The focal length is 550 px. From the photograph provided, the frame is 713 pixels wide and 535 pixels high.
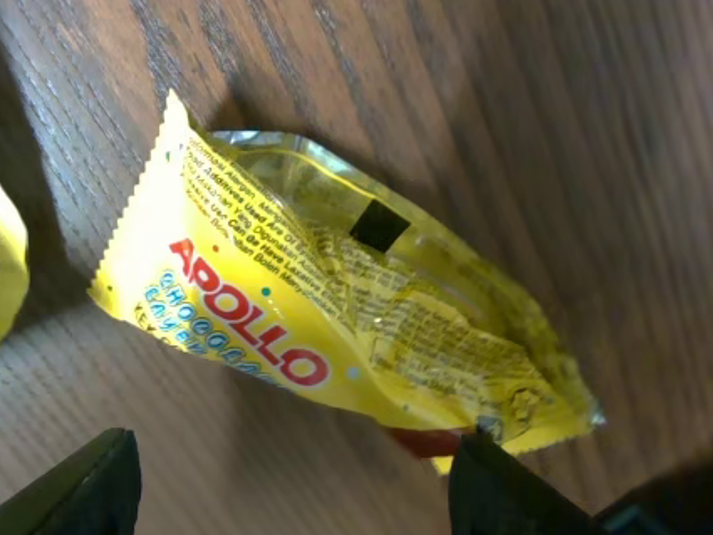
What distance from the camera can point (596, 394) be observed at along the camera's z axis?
16.8 cm

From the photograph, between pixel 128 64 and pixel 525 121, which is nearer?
pixel 128 64

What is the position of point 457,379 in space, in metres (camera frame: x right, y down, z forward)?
(0.020, 0.023, 0.117)

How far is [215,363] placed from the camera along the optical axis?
13.1 cm

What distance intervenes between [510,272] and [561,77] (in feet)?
0.162

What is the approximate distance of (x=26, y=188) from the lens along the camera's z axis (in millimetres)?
109

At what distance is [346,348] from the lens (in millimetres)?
98

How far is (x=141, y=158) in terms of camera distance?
114mm

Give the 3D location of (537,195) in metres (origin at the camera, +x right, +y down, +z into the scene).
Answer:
(0.045, -0.018, 0.145)

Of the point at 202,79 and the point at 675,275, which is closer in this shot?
the point at 202,79

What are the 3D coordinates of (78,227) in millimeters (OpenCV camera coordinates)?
(-62, -9, 114)

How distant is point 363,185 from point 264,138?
0.024 meters

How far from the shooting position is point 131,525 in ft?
0.296

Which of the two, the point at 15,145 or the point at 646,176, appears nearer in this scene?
the point at 15,145

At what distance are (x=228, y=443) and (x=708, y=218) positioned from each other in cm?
14.5

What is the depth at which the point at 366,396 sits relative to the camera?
0.104m

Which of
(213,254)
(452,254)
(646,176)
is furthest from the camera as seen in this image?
(646,176)

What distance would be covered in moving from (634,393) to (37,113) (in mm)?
177

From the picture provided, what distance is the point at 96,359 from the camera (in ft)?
0.402

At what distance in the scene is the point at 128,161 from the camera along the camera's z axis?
0.113m

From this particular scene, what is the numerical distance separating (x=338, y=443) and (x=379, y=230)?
61 millimetres

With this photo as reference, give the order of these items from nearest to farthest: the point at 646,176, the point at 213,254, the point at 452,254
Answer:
the point at 213,254 < the point at 452,254 < the point at 646,176

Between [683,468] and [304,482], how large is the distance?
12.5 cm
